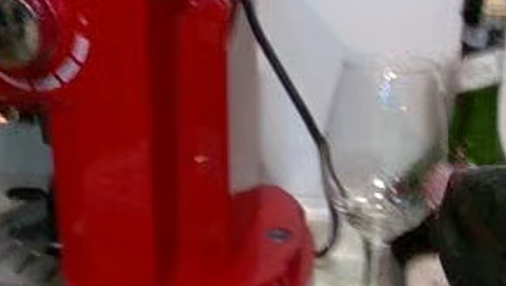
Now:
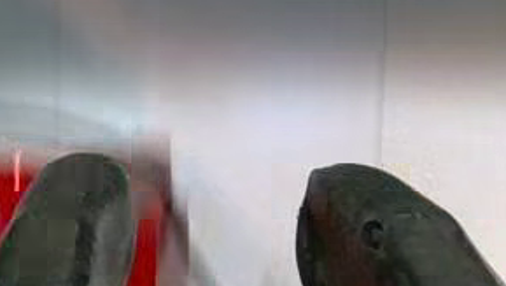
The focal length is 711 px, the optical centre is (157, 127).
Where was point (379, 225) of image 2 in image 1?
on the gripper
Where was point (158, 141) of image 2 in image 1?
out of view
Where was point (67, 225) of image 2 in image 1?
on the gripper
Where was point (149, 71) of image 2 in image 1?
out of view
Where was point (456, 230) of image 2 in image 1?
on the gripper
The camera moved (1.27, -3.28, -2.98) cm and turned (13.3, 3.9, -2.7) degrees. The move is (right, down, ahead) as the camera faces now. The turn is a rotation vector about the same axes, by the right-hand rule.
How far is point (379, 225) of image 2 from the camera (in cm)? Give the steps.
Match in image 1: it moves with the camera, so can't triangulate
Depth ~ 7.6 cm
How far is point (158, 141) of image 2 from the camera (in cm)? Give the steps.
Match in image 1: out of view, so can't triangulate
Depth ~ 61.5 cm
